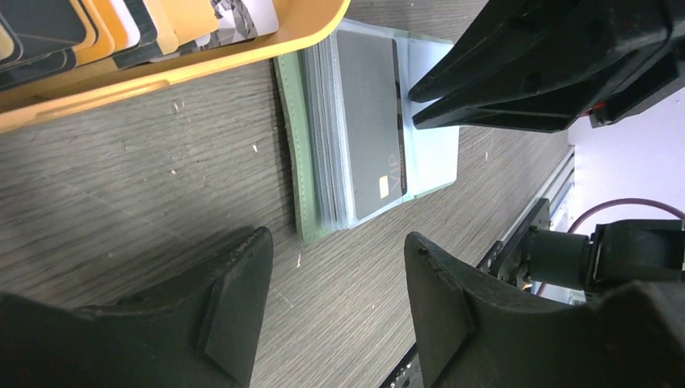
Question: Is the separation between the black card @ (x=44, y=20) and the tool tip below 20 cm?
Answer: Yep

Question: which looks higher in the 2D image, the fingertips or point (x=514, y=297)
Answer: In the 2D image, the fingertips appear higher than point (x=514, y=297).

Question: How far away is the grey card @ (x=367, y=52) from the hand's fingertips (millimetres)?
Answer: From the end effector fingertips to the grey card @ (x=367, y=52) it is 90 mm.

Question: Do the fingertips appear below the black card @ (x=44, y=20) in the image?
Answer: Yep.

